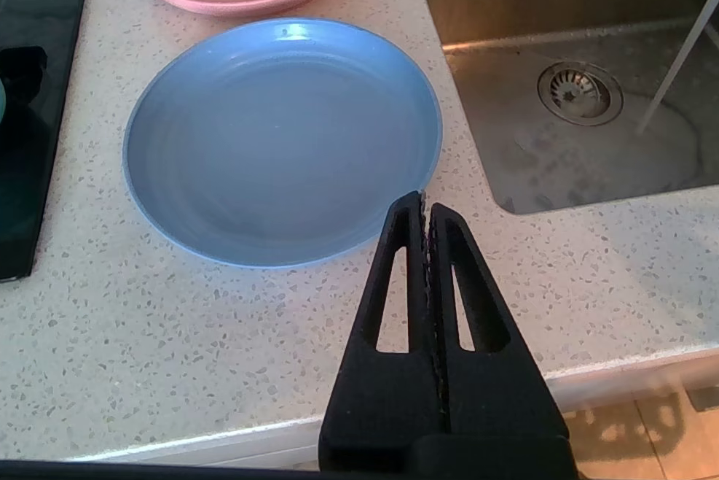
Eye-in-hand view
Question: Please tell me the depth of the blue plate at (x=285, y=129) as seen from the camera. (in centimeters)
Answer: 32.1 cm

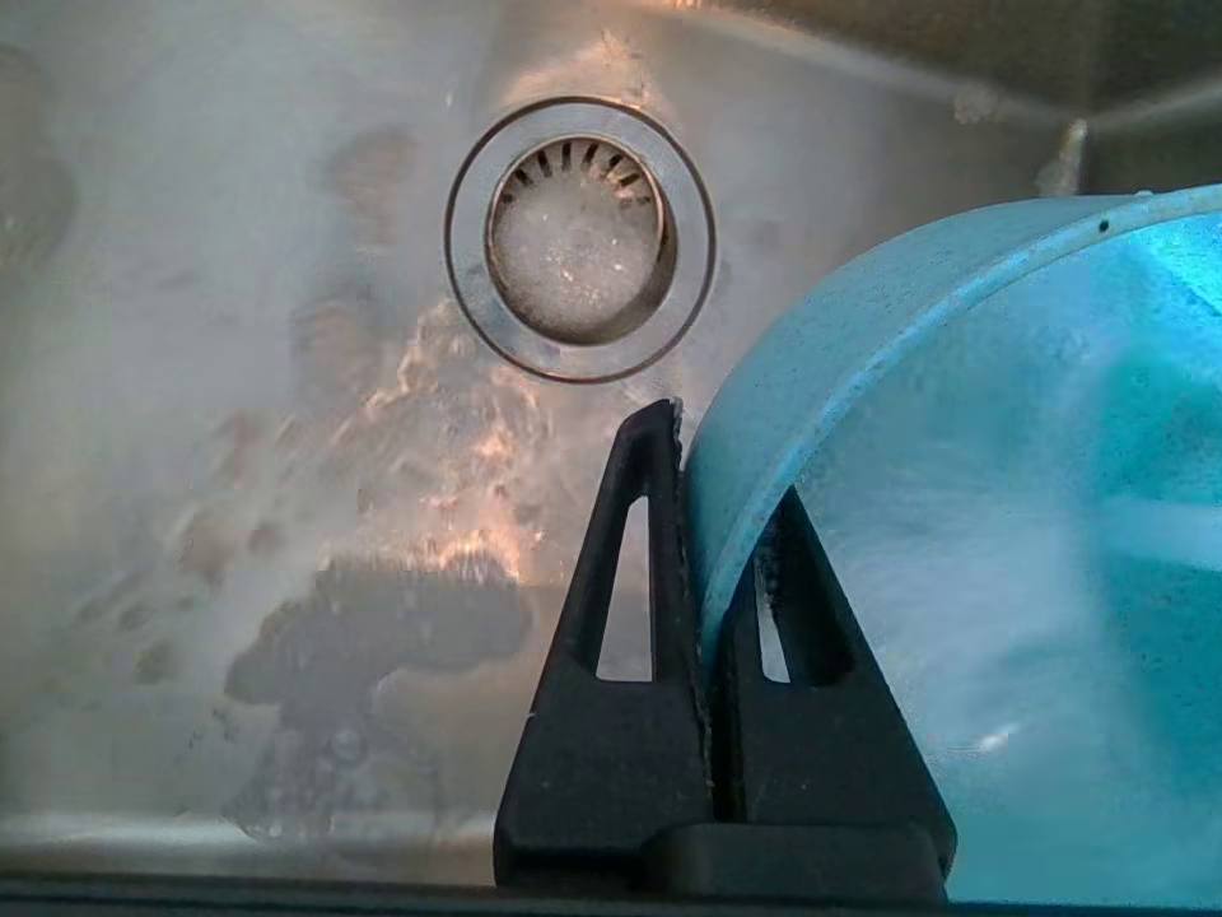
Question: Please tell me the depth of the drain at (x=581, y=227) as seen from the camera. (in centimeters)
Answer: 34.0 cm

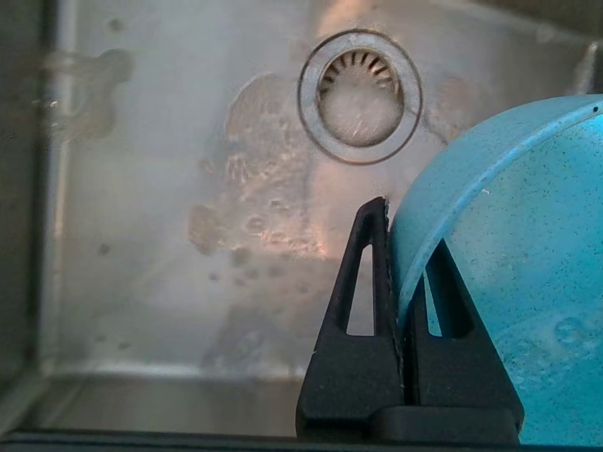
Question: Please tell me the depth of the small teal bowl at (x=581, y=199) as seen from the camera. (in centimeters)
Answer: 14.1 cm

